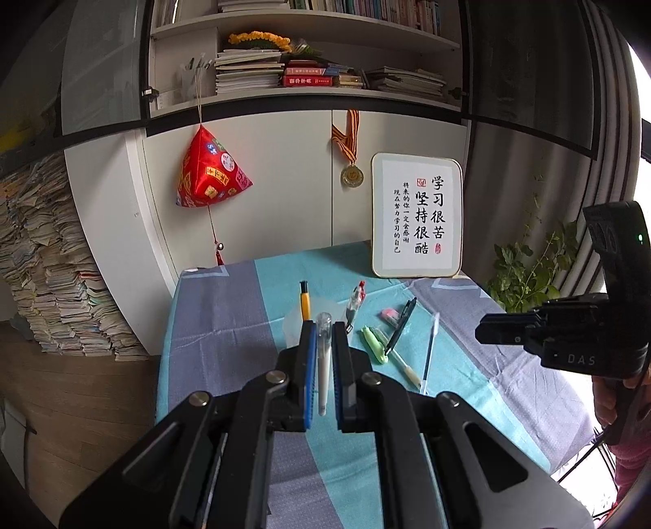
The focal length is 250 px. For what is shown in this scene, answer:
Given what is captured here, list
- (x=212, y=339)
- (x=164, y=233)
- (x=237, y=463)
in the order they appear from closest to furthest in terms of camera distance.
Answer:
(x=237, y=463), (x=212, y=339), (x=164, y=233)

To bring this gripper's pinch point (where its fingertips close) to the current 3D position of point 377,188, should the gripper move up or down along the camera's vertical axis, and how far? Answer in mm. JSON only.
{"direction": "up", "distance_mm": 178}

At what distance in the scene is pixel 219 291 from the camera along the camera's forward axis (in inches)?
17.10

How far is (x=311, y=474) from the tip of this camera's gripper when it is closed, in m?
0.190

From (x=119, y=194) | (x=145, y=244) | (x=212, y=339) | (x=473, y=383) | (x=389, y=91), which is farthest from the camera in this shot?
(x=389, y=91)

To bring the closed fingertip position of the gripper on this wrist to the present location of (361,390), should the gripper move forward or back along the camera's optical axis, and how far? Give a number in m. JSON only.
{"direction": "back", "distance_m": 0.054}

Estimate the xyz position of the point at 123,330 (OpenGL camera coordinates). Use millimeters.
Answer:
(-830, -263, -740)

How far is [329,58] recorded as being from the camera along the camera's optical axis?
2.198 ft

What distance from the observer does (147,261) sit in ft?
1.903

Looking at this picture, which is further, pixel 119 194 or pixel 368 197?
pixel 368 197

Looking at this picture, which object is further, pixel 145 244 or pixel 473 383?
pixel 145 244

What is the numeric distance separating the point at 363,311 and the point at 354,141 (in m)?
0.485

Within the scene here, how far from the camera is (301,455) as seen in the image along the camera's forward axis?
209 mm

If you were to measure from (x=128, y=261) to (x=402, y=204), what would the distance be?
0.735m

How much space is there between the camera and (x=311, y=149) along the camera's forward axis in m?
0.627

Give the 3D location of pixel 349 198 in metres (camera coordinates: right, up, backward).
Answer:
(0.069, 0.204, -0.743)

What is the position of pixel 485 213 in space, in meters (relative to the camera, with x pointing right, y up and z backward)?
(0.614, 0.204, -0.815)

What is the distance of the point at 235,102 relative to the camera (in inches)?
20.14

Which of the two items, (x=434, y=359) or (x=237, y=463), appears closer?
(x=237, y=463)

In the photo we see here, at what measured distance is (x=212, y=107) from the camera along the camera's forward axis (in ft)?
1.633

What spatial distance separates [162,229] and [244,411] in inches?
28.70

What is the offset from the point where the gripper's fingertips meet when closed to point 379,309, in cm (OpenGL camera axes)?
(8.7, -3.8, -26.9)

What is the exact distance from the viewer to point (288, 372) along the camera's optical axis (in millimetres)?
85

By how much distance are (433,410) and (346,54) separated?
1.023m

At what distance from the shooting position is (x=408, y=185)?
440mm

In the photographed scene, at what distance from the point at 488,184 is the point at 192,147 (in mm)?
968

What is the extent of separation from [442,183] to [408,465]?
0.495 metres
